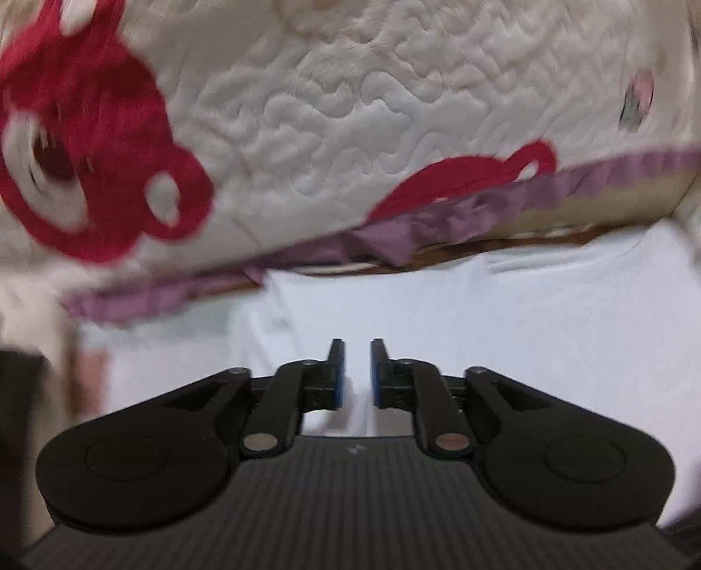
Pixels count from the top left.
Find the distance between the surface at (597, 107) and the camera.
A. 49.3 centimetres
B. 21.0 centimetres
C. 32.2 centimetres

B. 21.0 centimetres

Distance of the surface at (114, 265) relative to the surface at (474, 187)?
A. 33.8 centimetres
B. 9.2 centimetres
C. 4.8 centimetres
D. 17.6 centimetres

A. 33.8 centimetres

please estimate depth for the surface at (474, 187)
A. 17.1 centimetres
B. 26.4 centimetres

B. 26.4 centimetres

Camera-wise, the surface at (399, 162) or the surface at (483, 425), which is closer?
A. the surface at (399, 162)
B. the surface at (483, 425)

B. the surface at (483, 425)

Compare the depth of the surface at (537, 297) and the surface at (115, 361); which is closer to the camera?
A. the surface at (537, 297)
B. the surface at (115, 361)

B. the surface at (115, 361)

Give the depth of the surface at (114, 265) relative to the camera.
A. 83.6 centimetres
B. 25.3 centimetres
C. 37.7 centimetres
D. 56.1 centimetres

B. 25.3 centimetres

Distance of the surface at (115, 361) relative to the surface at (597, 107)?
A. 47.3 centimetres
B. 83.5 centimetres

A. 47.3 centimetres

